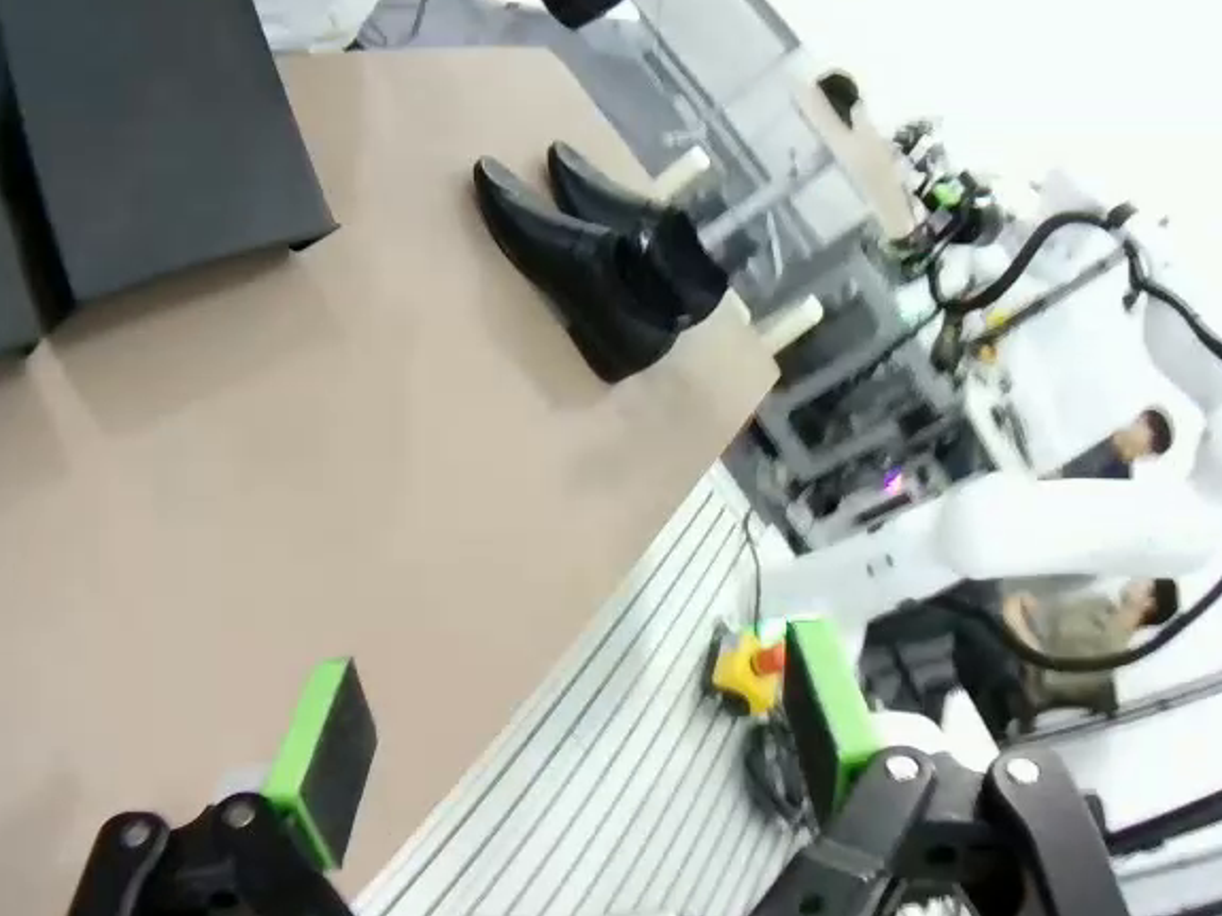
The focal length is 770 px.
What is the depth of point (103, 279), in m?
0.381
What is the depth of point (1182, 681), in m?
2.088
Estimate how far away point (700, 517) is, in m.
1.043
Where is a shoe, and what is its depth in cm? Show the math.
Position in the image: (591, 268)
Edge pixels: (526, 185), (658, 357)
Apparent size = √((658 - 526)² + (357 - 185)²) = 217 px
Real size ≈ 22.4 cm
Distance from the camera = focal length · real size / apparent size = 770 · 22.4 / 217 = 79.5 cm
